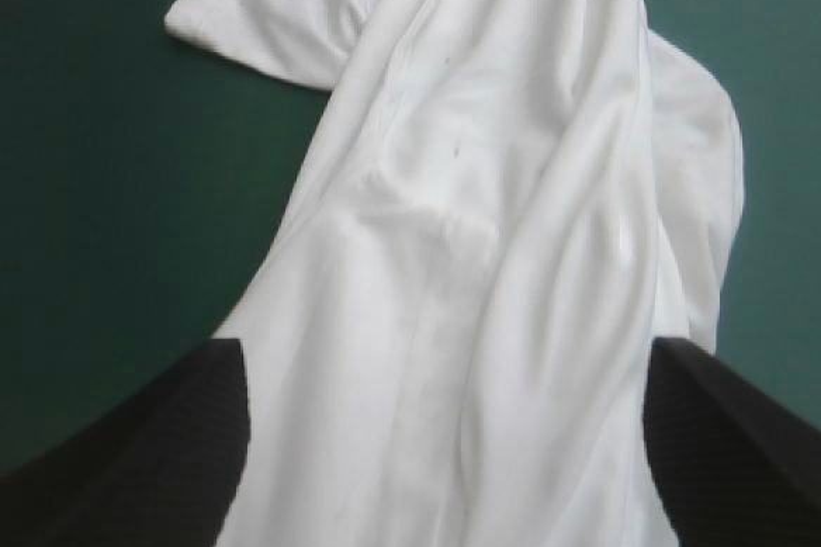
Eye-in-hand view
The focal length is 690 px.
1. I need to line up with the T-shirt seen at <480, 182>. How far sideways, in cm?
Right: 1.5 cm
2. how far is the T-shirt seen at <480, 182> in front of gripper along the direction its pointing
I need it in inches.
7.0 in
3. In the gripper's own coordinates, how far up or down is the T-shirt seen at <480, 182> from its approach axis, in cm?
Down: 2.4 cm
